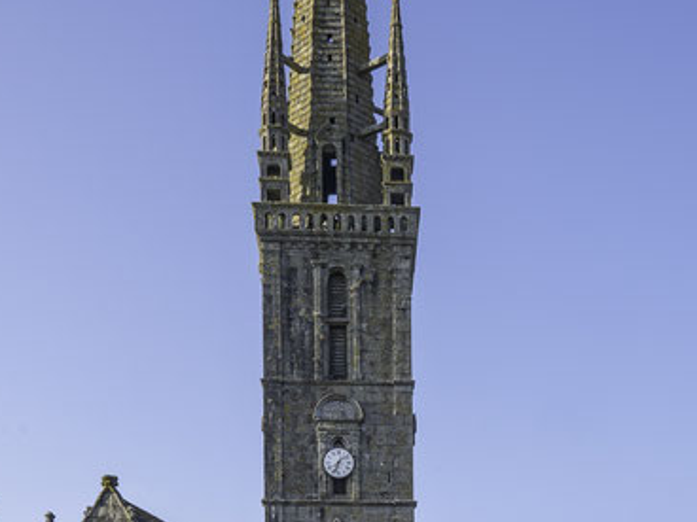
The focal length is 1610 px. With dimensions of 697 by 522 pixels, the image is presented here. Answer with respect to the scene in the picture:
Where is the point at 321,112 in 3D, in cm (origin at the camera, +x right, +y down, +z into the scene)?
(-94, -529, 5794)

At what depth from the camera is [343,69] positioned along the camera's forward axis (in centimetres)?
5850

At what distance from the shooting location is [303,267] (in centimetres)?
5558

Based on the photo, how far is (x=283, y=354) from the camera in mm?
54929

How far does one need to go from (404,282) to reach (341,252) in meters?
2.39

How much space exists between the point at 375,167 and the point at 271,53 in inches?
216

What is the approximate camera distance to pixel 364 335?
181 ft

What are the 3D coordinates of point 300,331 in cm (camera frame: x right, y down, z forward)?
(-162, 243, 5519)

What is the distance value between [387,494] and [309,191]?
11072mm

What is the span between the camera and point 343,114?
2279 inches

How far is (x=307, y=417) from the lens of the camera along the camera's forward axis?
179 feet

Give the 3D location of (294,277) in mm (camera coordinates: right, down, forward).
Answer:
(-1821, 558, 55532)

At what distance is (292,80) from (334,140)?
119 inches

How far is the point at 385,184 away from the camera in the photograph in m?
57.2

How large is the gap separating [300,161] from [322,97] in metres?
2.53

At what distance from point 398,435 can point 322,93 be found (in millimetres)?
12748

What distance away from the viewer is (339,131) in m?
57.9

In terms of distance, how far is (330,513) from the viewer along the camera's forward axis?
5369cm
